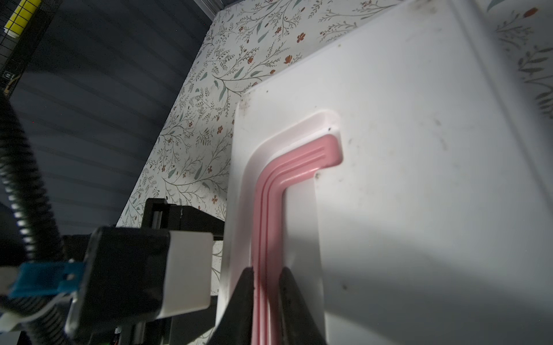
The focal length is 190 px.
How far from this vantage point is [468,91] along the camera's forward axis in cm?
6.9

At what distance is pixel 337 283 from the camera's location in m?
0.077

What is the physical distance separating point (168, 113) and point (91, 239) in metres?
0.644

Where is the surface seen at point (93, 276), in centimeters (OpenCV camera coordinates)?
(-5.7, 3.3, 6.3)

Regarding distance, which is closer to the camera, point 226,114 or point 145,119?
point 226,114

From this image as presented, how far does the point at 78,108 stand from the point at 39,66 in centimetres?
9.7

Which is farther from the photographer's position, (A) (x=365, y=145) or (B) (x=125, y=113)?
(B) (x=125, y=113)

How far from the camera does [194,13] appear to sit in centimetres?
61.0

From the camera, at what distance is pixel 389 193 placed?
0.075 metres

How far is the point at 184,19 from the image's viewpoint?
59.4cm

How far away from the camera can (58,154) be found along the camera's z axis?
0.482 metres

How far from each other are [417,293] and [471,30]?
91 mm

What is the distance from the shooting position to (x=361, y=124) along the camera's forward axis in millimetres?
89

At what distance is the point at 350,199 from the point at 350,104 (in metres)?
0.044

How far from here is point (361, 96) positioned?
9.3 cm

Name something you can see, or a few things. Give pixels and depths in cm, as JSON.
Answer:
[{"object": "single pink handle", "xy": [270, 191], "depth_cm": 11.2}]

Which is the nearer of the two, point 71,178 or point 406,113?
point 406,113

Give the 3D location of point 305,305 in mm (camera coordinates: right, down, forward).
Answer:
(14, 46, 69)
